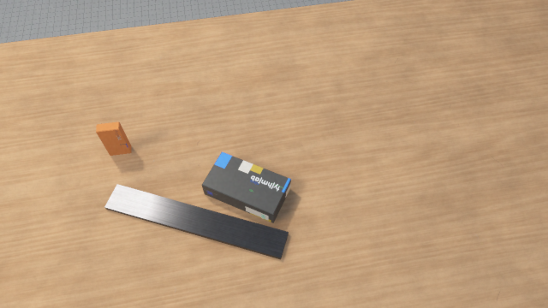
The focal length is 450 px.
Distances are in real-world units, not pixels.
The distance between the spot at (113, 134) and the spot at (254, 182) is 0.19m.
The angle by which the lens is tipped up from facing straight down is 32 degrees.
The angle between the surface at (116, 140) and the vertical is 0 degrees.
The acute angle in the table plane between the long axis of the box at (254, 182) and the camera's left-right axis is 24 degrees.
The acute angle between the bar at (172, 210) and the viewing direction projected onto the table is 73 degrees.
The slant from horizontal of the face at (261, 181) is 0 degrees.
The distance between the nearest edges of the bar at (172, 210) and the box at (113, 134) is 0.05m.
